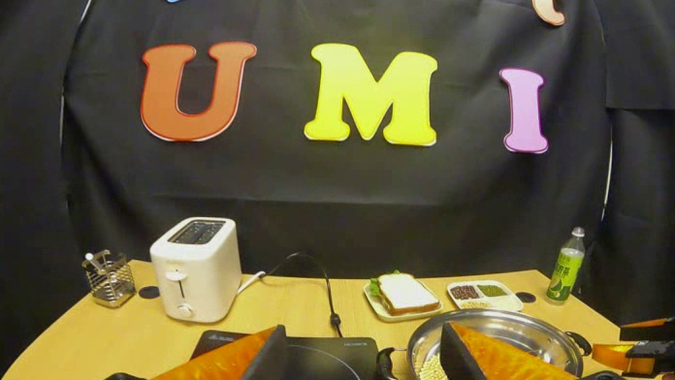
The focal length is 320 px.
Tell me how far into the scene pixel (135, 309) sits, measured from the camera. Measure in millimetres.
487mm
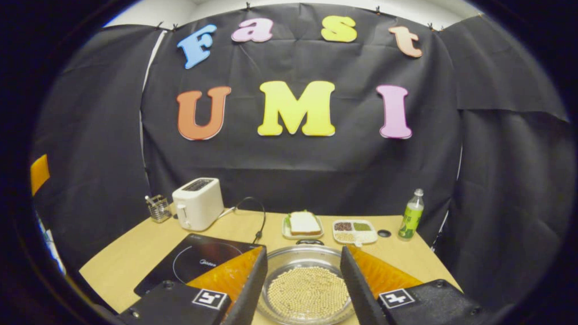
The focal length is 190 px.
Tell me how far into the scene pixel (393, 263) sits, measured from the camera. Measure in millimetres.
403mm
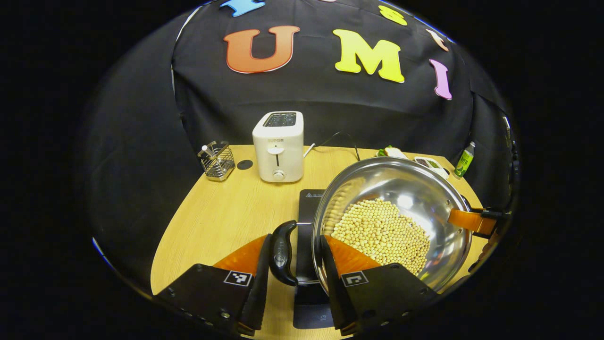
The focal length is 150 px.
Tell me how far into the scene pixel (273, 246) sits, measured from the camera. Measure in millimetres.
124mm
